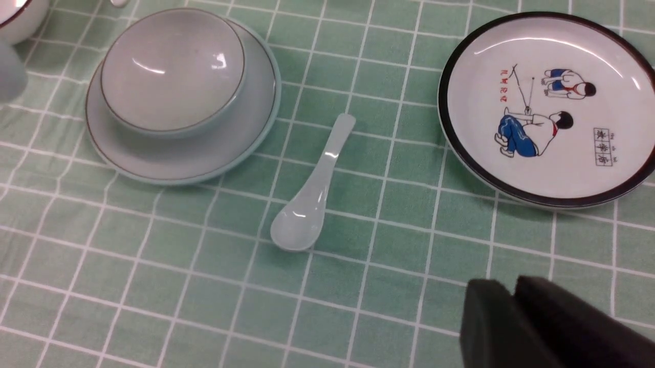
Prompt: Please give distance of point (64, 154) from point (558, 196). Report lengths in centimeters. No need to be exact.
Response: approx. 44 centimeters

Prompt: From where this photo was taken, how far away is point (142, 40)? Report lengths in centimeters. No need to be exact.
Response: approx. 40 centimeters

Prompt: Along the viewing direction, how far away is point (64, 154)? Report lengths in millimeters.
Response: approx. 435 millimeters

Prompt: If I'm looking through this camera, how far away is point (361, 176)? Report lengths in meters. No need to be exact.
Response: approx. 0.41 meters

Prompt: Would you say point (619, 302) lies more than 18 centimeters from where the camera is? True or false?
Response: true

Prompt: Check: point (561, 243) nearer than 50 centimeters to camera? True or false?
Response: true

